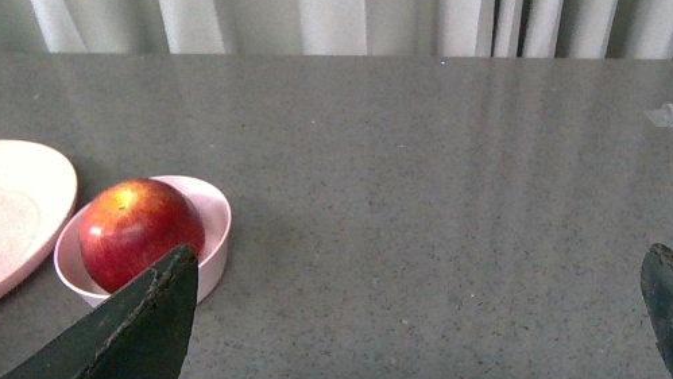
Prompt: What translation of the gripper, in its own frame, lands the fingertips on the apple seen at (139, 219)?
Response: 159 millimetres left / 145 millimetres down / 193 millimetres forward

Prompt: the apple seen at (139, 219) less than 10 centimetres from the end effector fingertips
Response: No

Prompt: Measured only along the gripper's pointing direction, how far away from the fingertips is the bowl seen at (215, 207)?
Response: 254 millimetres

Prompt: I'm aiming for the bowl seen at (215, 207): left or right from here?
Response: Left

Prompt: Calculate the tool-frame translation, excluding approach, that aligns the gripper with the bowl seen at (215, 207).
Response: 132 millimetres left / 182 millimetres down

